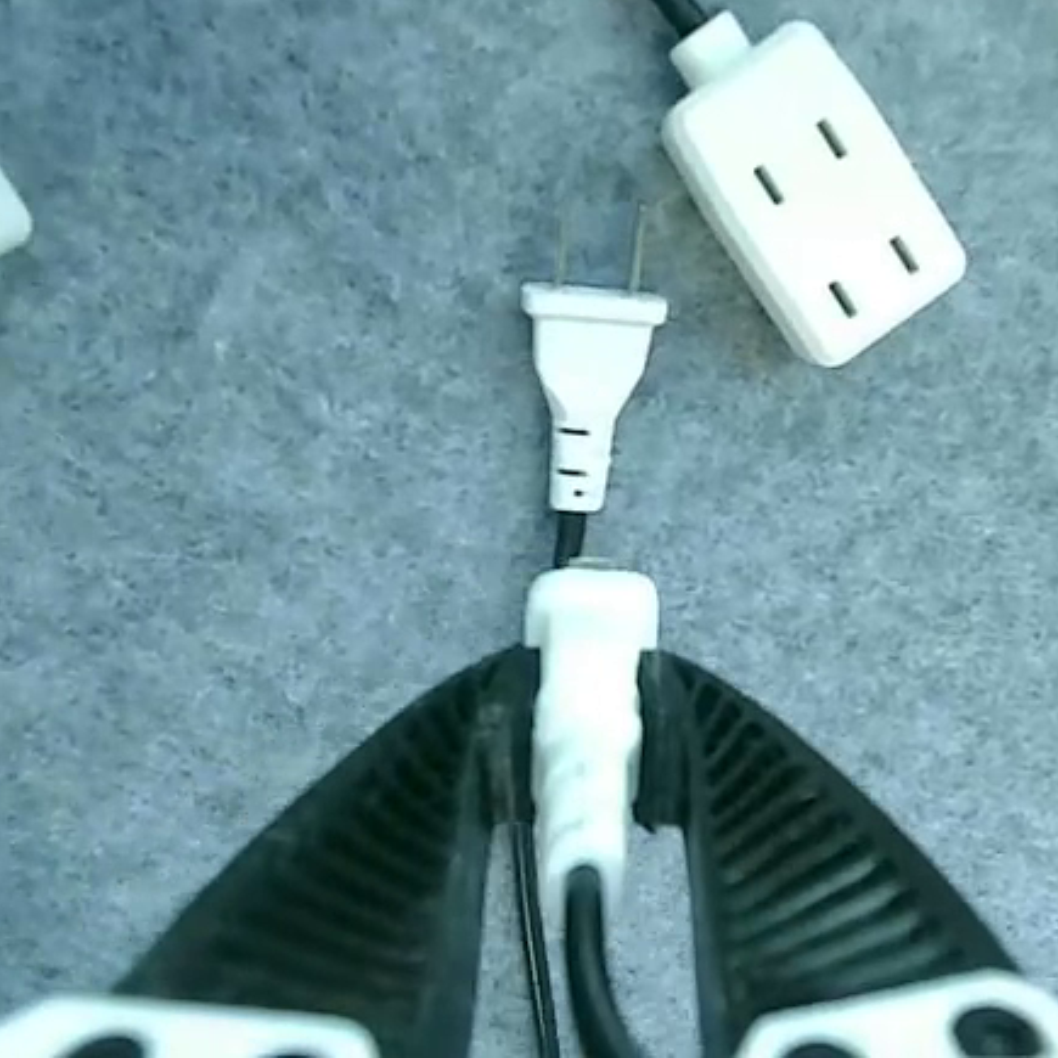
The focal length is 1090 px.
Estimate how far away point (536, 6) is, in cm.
18.0
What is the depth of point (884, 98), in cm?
19.2
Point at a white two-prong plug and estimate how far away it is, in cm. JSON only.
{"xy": [594, 356], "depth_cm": 18.5}
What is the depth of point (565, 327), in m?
0.183
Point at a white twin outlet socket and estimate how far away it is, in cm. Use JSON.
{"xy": [813, 188], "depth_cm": 17.3}
